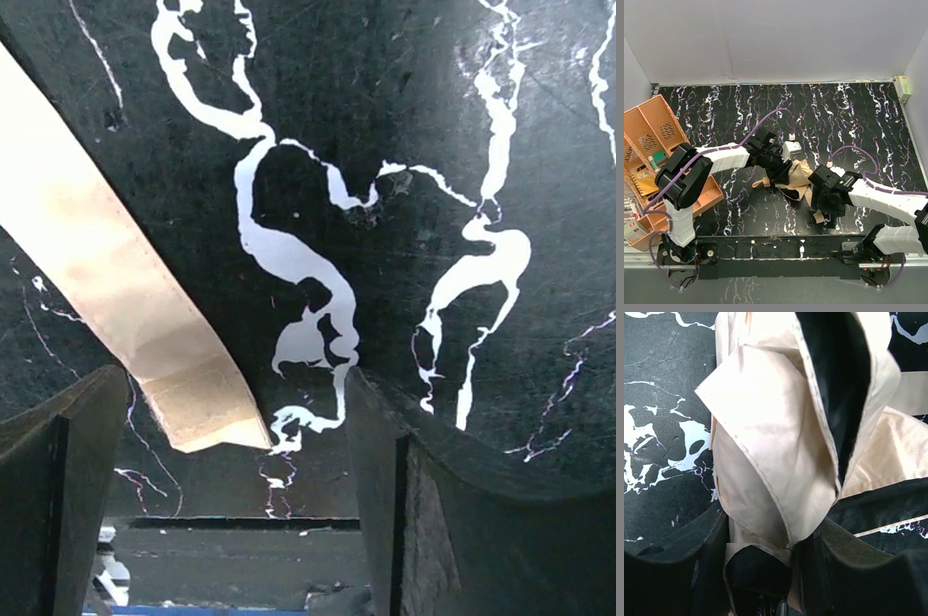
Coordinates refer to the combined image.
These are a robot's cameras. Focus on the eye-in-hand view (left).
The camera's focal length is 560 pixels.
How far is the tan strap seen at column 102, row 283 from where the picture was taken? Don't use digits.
fourteen centimetres
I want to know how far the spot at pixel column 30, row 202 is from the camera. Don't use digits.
twelve centimetres
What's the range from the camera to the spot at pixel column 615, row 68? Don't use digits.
eleven centimetres
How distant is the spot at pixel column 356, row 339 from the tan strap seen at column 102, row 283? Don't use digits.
seven centimetres
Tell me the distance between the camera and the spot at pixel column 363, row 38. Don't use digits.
ten centimetres
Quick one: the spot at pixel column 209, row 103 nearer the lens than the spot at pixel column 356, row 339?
yep
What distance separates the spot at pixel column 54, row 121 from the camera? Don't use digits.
eleven centimetres
